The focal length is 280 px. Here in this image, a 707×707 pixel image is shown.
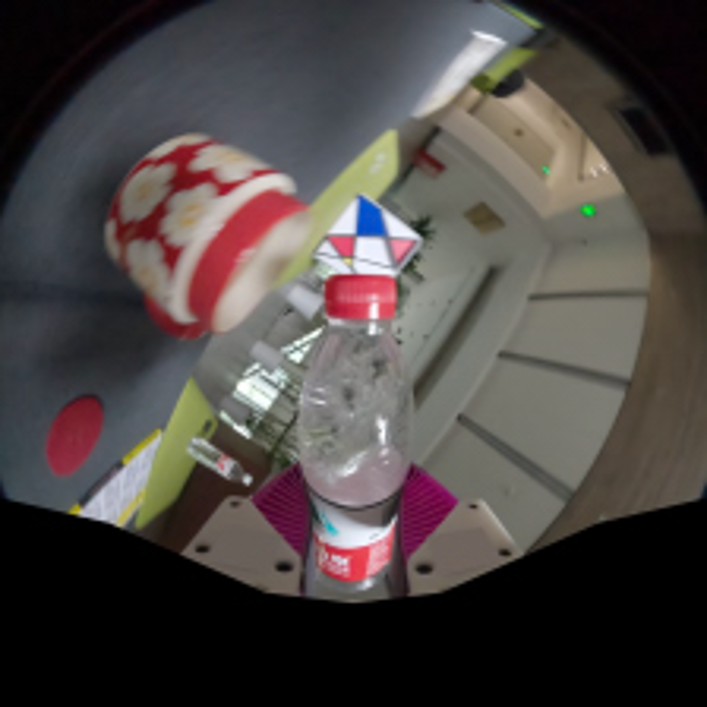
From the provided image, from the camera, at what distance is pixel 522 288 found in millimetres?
4313

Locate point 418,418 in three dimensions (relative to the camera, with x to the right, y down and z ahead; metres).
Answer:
(1.195, 1.219, 4.956)

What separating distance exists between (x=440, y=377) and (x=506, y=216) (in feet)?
11.540

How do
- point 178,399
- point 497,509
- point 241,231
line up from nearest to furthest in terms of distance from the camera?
1. point 241,231
2. point 178,399
3. point 497,509

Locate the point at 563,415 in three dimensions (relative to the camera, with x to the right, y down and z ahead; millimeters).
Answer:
(2363, 705, 2376)

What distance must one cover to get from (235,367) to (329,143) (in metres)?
3.391

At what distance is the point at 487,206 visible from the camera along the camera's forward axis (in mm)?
4415

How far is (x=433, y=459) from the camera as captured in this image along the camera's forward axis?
3928 millimetres

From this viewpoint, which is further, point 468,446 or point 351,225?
point 468,446

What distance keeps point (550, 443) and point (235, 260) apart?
329.9cm

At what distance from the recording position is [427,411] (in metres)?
4.802

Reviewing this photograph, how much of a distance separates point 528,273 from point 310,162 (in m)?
5.456

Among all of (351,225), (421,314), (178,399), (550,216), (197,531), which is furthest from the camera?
(421,314)

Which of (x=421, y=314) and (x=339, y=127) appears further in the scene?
(x=421, y=314)

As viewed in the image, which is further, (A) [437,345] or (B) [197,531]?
(A) [437,345]

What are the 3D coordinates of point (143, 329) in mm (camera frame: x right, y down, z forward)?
(-190, -21, 195)

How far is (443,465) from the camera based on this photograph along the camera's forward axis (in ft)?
11.933

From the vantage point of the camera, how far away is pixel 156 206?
0.253 ft

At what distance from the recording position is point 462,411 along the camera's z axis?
411.7cm

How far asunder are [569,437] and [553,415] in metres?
0.419

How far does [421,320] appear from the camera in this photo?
6.955 m

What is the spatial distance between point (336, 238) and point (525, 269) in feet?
17.428

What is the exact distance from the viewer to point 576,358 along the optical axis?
2594 millimetres
